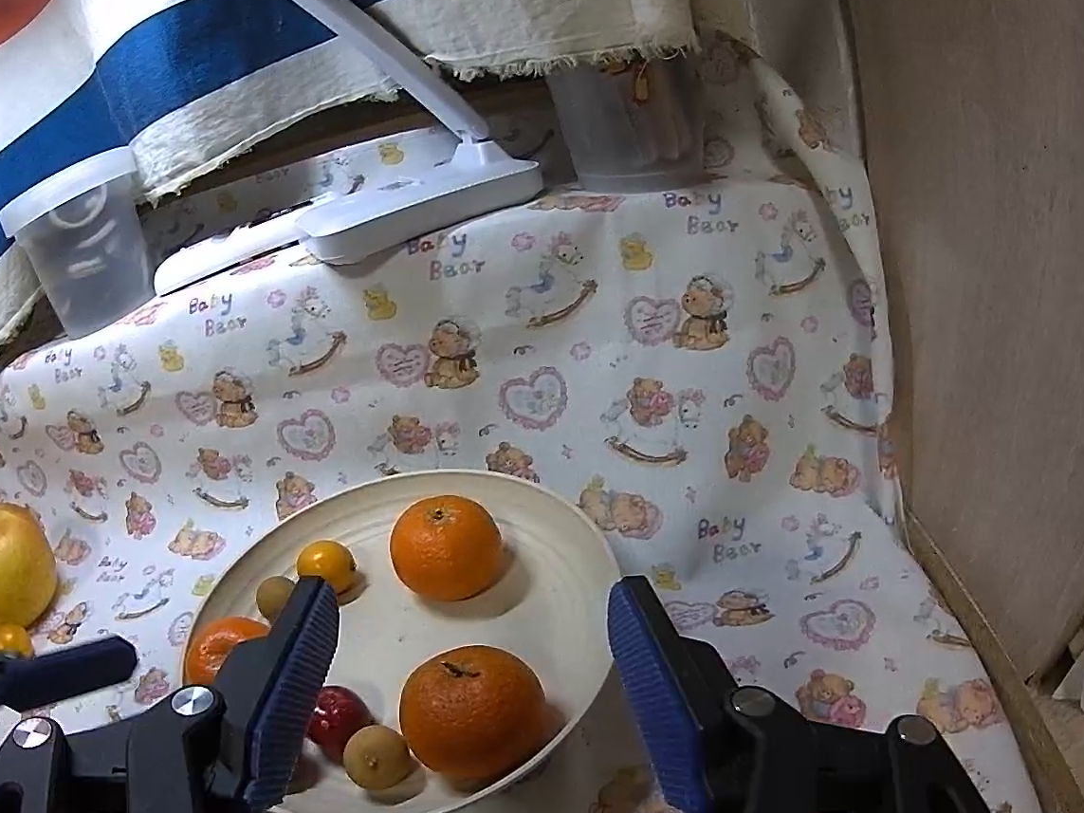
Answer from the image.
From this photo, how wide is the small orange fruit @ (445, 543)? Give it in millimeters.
Approx. 49 mm.
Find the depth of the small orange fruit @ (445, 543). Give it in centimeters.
Approx. 24.3 cm.
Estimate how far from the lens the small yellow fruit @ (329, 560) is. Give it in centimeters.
Approx. 27.0 cm.
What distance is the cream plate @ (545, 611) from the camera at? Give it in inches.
Approx. 9.5 in.
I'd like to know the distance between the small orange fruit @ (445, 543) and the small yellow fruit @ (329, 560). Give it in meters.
Approx. 0.065 m.
